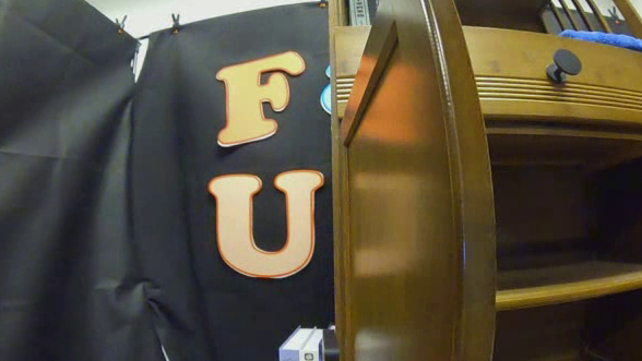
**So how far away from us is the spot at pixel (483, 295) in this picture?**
11.4 cm

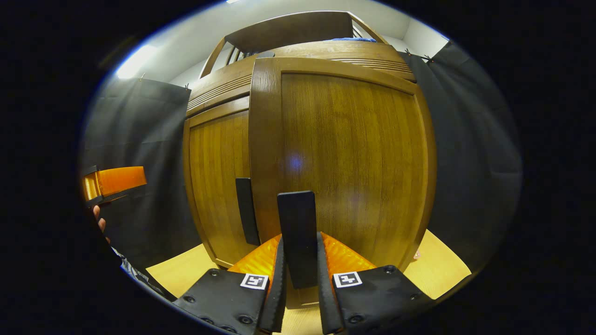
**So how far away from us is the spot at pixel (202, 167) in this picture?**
28.8 cm

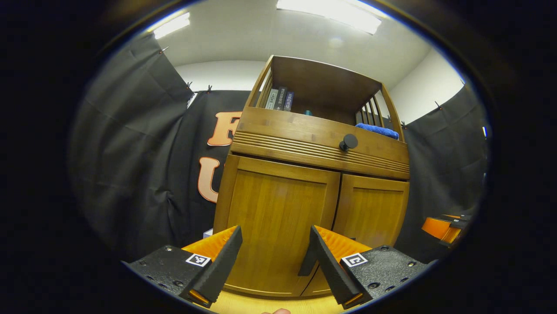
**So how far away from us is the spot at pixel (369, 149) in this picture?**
32.7 cm

